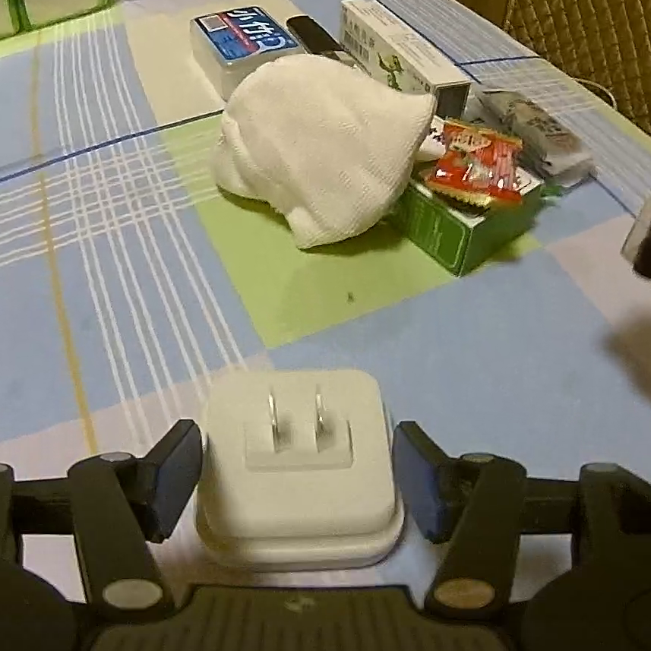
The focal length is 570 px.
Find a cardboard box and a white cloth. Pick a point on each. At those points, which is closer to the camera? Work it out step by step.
Cardboard box: pixel (388, 47), depth ≈ 33.5 cm
White cloth: pixel (316, 140), depth ≈ 24.2 cm
Compare the depths: 24.2 < 33.5
Closer: white cloth
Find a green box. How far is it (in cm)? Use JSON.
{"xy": [459, 238], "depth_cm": 24.1}
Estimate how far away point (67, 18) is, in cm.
43.9
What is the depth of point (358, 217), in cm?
24.9
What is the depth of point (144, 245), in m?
0.27
